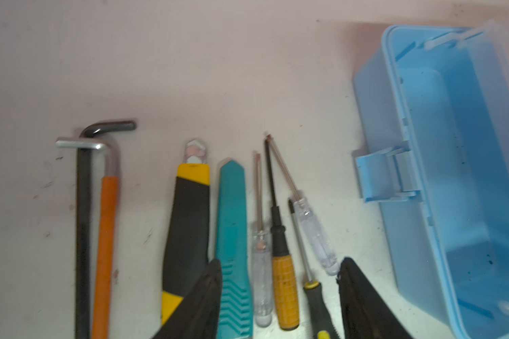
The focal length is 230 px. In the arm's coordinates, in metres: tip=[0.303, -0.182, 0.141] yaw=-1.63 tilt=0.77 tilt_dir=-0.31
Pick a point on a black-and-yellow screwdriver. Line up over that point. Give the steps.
Black-and-yellow screwdriver: at (316, 305)
Where the gripper would land: (246, 241)
Offset right in the image ≈ 0.064 m
Offset up in the image ≈ -0.052 m
Image right, in the arm's axes = (cos(yaw), sin(yaw)) = (cos(-1.63), sin(-1.63)) = (-0.059, -0.998)
Image up, in the arm's axes = (-sin(yaw), cos(yaw)) = (0.998, -0.059)
Move = offset right × image right + offset up × image up = 0.064 × (-0.059, -0.998) + (-0.052) × (0.998, -0.059) = (-0.056, -0.061) m
Goal = tip + move = (0.303, -0.182) + (-0.056, -0.061) = (0.247, -0.243) m
Length of the move = √((-0.056)² + (-0.061)²) = 0.083 m
Already lined up (within 0.02 m)? 0.083 ≥ 0.02, so no
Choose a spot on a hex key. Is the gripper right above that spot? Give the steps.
Hex key: at (126, 125)
Where the gripper would land: (246, 241)
Offset right in the image ≈ -0.115 m
Offset up in the image ≈ 0.100 m
Image right, in the arm's axes = (cos(yaw), sin(yaw)) = (cos(-1.63), sin(-1.63)) = (-0.059, -0.998)
Image up, in the arm's axes = (-sin(yaw), cos(yaw)) = (0.998, -0.059)
Move = offset right × image right + offset up × image up = -0.115 × (-0.059, -0.998) + 0.100 × (0.998, -0.059) = (0.107, 0.109) m
Goal = tip + move = (0.303, -0.182) + (0.107, 0.109) = (0.410, -0.073) m
Length of the move = √(0.107² + 0.109²) = 0.153 m
Lined up (within 0.02 m)? 0.153 ≥ 0.02, so no
